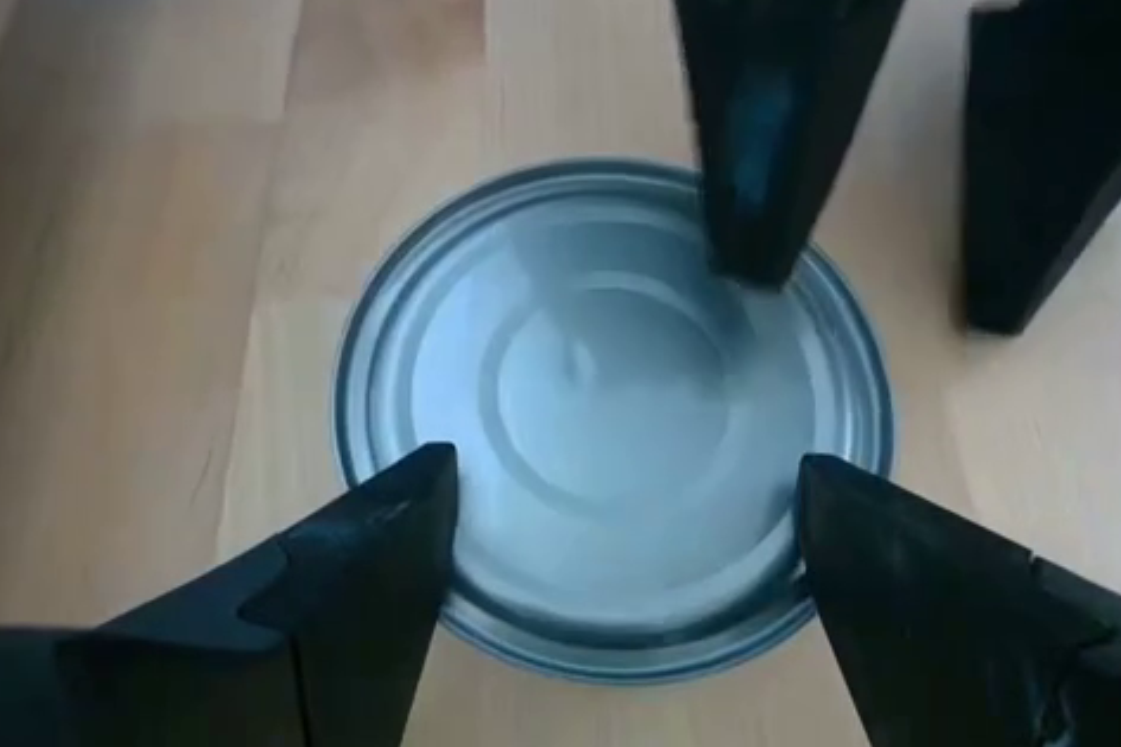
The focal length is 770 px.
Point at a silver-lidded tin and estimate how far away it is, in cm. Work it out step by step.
Position in the image: (617, 404)
Edge pixels: (370, 280), (795, 535)
Size in pixels = √((795 - 370)² + (535 - 280)²) = 496 px
Real size ≈ 7.1 cm
Depth = focal length × real size / size in pixels = 770 × 7.1 / 496 = 11.0 cm
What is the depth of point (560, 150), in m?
0.144
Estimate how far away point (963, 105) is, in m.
0.150
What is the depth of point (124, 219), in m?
0.133
